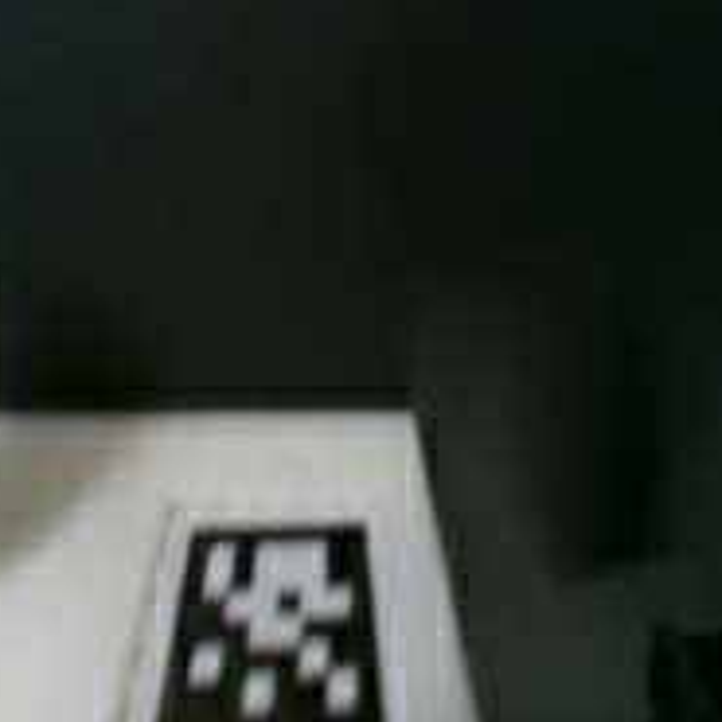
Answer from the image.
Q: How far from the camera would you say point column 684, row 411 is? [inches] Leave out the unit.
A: 3.6
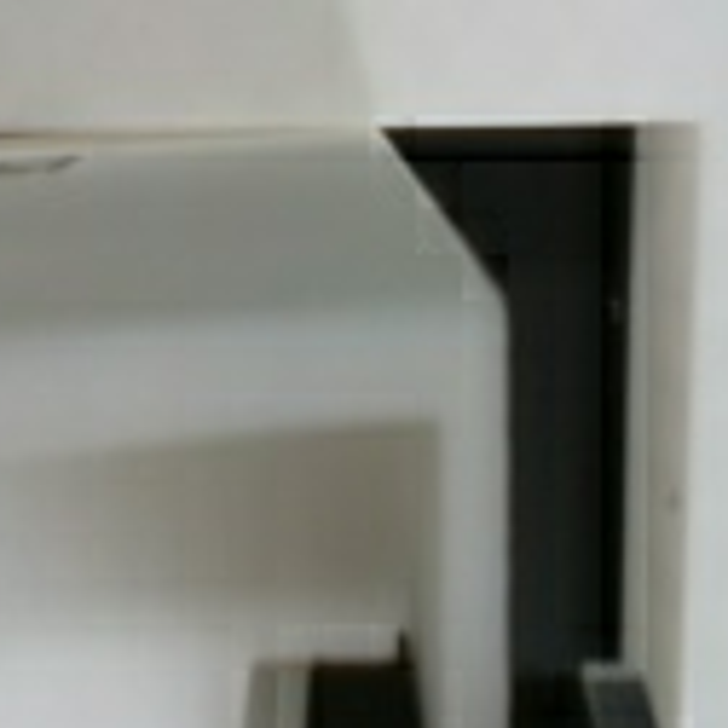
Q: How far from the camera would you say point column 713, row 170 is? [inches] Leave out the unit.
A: 6.0
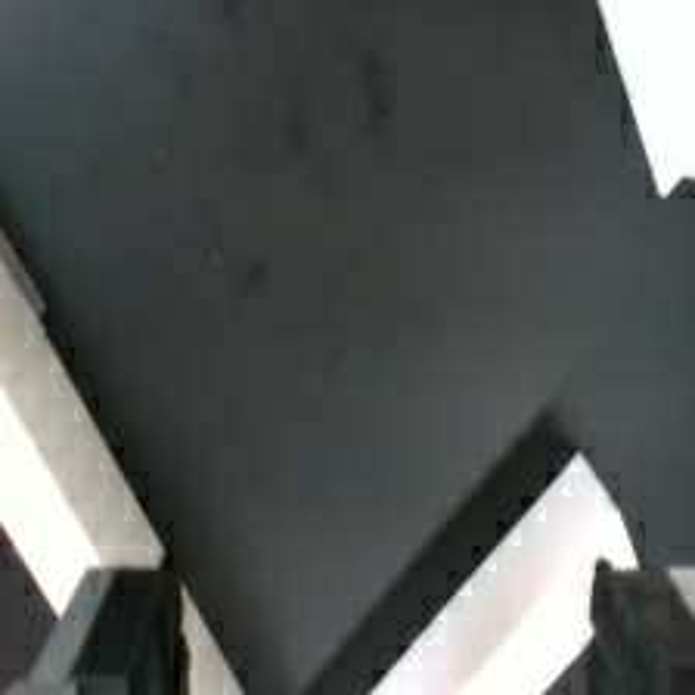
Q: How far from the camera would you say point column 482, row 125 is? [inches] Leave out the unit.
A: 7.2
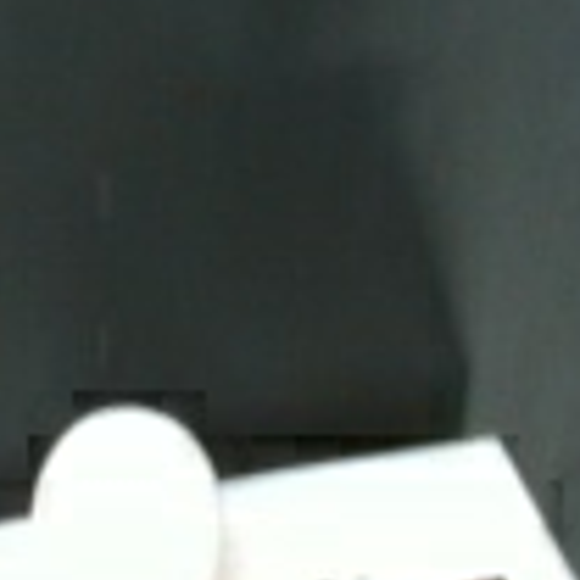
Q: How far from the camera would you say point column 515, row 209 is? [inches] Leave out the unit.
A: 5.0
